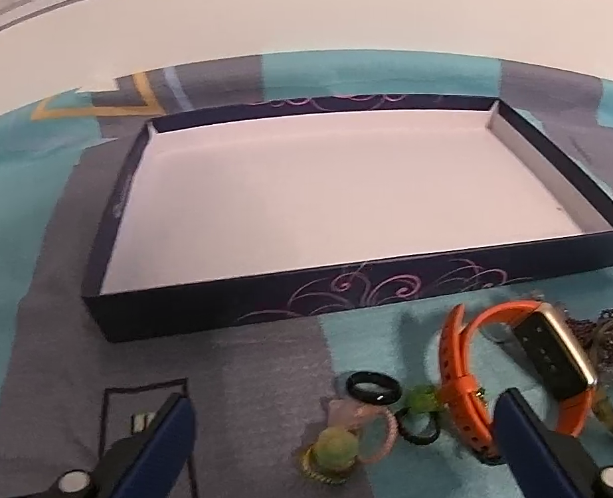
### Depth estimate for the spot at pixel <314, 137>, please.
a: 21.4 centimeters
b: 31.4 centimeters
b

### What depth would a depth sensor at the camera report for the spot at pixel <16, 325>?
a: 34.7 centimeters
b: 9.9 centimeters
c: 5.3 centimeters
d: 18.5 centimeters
d

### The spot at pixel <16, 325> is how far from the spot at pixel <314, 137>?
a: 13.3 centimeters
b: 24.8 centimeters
b

